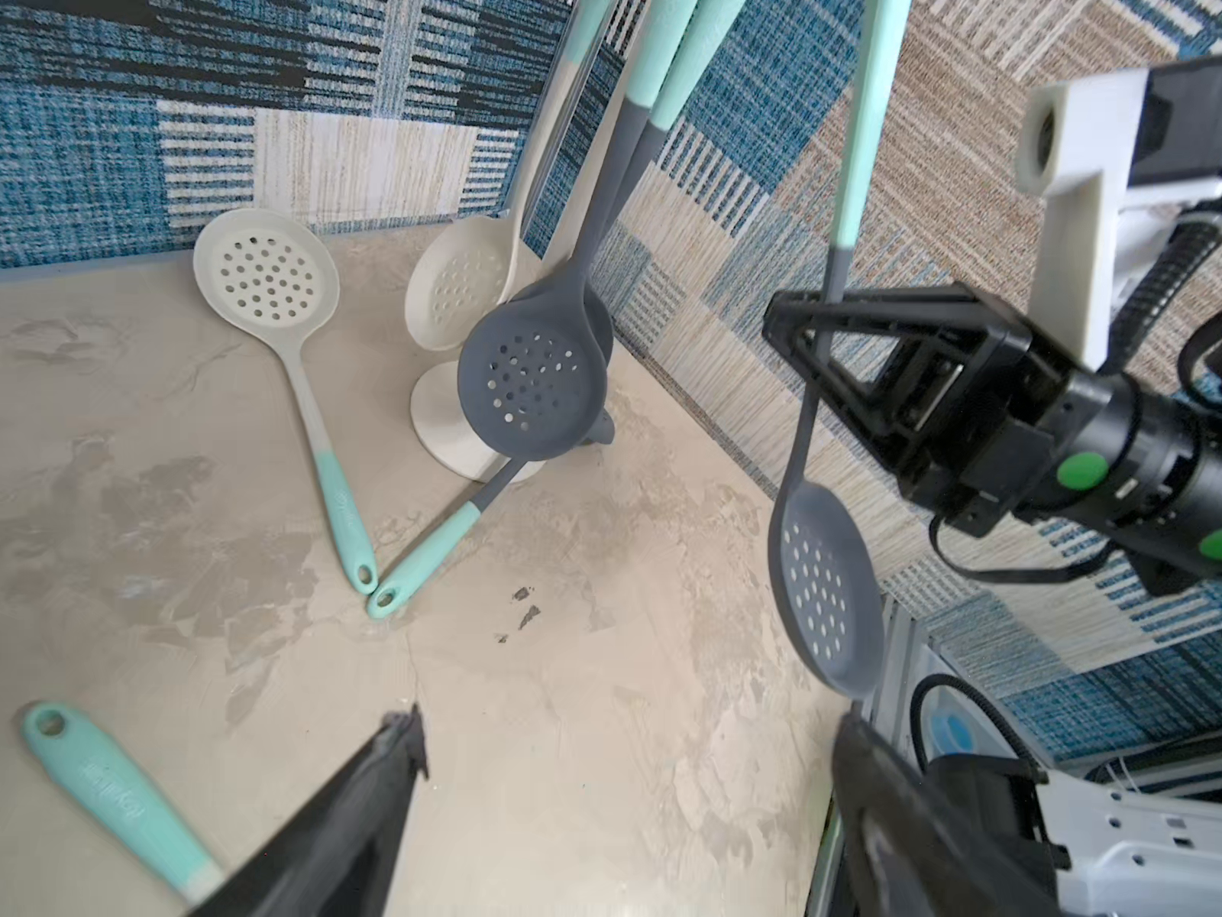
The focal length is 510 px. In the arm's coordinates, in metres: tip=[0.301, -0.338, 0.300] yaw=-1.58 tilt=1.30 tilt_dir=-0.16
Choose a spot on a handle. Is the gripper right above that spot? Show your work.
Handle: at (74, 750)
Going straight down, the gripper lands at: (377, 905)
Offset right in the picture: about -0.154 m
Offset up in the picture: about 0.046 m
Picture right, in the arm's axes = (cos(yaw), sin(yaw)) = (cos(-1.58), sin(-1.58)) = (-0.009, -1.000)
Picture up, in the arm's axes = (-sin(yaw), cos(yaw)) = (1.000, -0.009)
Move = offset right * picture right + offset up * picture up = -0.154 * (-0.009, -1.000) + 0.046 * (1.000, -0.009) = (0.047, 0.154) m
Target = tip + move = (0.301, -0.338) + (0.047, 0.154) = (0.348, -0.184) m
Length of the move = sqrt(0.047^2 + 0.154^2) = 0.161 m
Lined up (within 0.02 m)? 0.161 >= 0.02, so no
